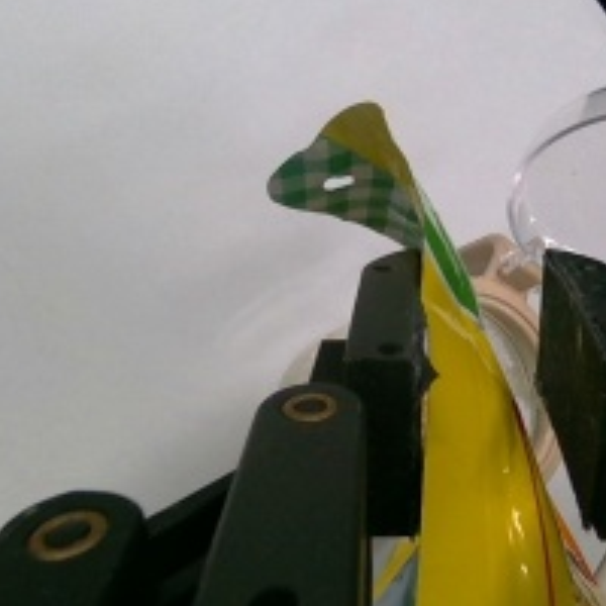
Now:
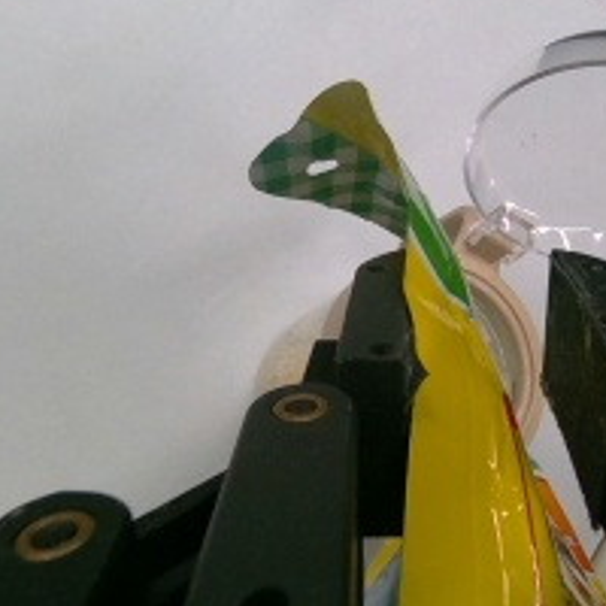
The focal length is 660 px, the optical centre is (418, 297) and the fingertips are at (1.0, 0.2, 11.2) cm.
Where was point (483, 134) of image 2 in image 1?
[528, 176]
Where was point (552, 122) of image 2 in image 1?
[593, 165]
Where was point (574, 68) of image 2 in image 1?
out of view
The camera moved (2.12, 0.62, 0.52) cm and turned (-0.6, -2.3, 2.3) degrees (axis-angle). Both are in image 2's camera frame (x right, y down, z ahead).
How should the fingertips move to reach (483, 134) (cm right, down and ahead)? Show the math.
Same point in image 1: (528, 176)
Lens distortion: small
With the camera's turn undone = (528, 176) rotated by (0.6, 2.3, -2.3) degrees = (551, 163)
Shift in x = 551 - 483 = 68 px
Pixels from centre = 551 - 418 = 133 px
Depth = (focal length · move right - pixels from centre · move ahead) / shift = (660 · 2.12 - 133 · 0.52) / 68 = (1399.2 - 69.16) / 68 = 1330.04 / 68 = 19.6 cm
Right of the camera = (x - centre x) · depth / focal length = (483 - 418) · 19.6 / 660 = 1.9 cm
Down from the camera = (y - centre y) · depth / focal length = (134 - 297) · 19.6 / 660 = -4.8 cm
From the fingertips = (right, down, depth) - fingertips = (1.9, -4.8, 19.6) - (1.0, 0.2, 11.2) = (0.9, -5.0, 8.4) cm
Between the fingers? no
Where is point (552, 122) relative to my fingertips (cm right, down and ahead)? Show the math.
Same point in image 1: (593, 165)
Lens distortion: small
With the camera's turn undone = (593, 165) rotated by (0.6, 2.3, -2.3) degrees = (616, 149)
Shift in x = 616 - 552 = 64 px
Pixels from centre = 616 - 418 = 198 px
Depth = (focal length · move right - pixels from centre · move ahead) / shift = (660 · 2.12 - 198 · 0.52) / 64 = (1399.2 - 102.96) / 64 = 1296.24 / 64 = 20.3 cm
Right of the camera = (x - centre x) · depth / focal length = (552 - 418) · 20.3 / 660 = 4.1 cm
Down from the camera = (y - centre y) · depth / focal length = (122 - 297) · 20.3 / 660 = -5.4 cm
From the fingertips = (right, down, depth) - fingertips = (4.1, -5.4, 20.3) - (1.0, 0.2, 11.2) = (3.1, -5.6, 9.1) cm
Between the fingers? no
